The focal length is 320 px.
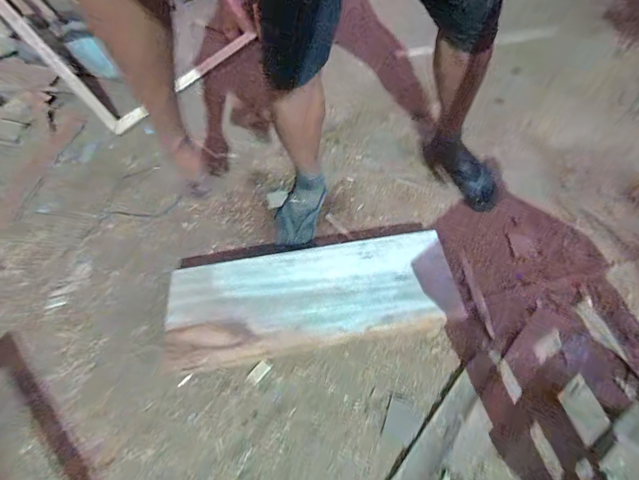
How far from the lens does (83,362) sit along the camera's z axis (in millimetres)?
756

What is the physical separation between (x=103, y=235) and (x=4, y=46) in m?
0.999

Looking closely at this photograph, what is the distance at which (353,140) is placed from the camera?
3.492 ft

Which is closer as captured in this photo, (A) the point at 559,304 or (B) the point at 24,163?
(A) the point at 559,304

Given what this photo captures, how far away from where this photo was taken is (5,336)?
0.792m

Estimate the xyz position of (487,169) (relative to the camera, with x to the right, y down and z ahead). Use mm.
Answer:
(494, -206, 928)

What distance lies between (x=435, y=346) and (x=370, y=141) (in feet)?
2.218

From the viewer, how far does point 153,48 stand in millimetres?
1211

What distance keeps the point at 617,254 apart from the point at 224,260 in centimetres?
99.3

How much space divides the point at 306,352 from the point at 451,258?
441 mm

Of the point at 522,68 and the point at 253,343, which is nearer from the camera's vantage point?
the point at 253,343

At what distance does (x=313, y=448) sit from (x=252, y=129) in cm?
94.1

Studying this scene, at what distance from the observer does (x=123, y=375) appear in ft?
2.432

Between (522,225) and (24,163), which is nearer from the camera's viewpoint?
(522,225)

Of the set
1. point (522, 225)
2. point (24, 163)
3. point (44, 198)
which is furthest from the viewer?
point (24, 163)

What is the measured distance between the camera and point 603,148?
101.4 centimetres

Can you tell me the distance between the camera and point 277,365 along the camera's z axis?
71.5 centimetres

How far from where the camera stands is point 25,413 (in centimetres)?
70.6

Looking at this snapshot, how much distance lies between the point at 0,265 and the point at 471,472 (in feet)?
4.056

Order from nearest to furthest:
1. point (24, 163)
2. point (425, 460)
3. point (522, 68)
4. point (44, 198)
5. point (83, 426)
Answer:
point (425, 460), point (83, 426), point (44, 198), point (24, 163), point (522, 68)

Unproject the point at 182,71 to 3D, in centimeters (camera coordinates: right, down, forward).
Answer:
(-53.1, -65.2, 122.1)

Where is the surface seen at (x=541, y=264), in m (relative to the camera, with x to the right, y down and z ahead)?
(0.562, 0.062, 0.800)

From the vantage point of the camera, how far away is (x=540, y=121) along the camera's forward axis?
1198 mm
